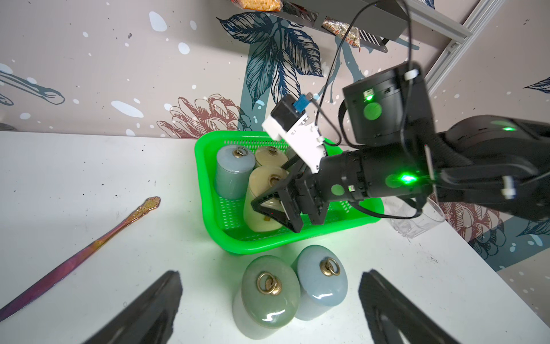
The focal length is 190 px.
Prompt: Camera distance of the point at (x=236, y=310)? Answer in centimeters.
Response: 26.2

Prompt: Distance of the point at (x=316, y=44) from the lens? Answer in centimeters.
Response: 54.1

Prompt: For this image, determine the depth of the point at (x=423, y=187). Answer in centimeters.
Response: 18.5

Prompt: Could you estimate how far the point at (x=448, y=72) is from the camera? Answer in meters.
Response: 0.664

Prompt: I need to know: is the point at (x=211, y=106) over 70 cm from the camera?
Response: No.

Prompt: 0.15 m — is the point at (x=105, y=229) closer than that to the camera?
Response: No.

